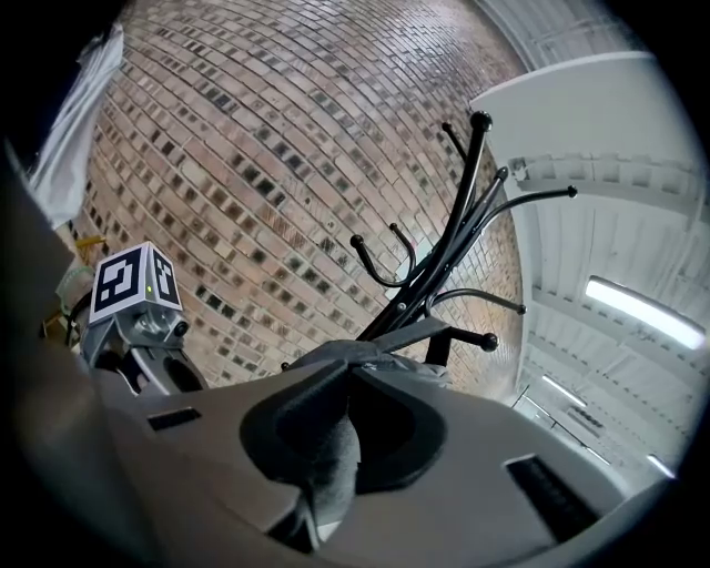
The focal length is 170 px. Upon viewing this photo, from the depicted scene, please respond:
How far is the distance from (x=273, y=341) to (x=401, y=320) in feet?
1.849

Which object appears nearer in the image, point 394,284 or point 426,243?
point 394,284

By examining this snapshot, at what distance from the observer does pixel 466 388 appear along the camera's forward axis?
1414 millimetres

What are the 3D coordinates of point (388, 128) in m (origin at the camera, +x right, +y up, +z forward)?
(0.138, 0.585, 0.496)

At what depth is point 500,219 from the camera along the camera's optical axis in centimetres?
83.6

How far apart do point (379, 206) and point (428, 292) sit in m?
0.459

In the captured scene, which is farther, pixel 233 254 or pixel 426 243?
pixel 426 243

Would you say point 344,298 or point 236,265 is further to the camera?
point 344,298

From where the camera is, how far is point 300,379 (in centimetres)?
7.8

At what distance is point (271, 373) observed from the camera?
645 mm

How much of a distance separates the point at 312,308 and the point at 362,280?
0.728 feet

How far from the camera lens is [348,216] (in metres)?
0.560

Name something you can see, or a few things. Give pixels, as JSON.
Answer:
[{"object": "grey pull strip", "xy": [327, 470]}]

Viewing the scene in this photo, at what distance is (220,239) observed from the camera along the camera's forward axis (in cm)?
44.6

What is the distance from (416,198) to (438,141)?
31.4 cm

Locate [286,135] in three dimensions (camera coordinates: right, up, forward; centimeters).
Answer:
(-20.9, 46.5, 41.2)

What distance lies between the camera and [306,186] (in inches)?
19.18

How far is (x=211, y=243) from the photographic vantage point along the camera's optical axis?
17.30 inches
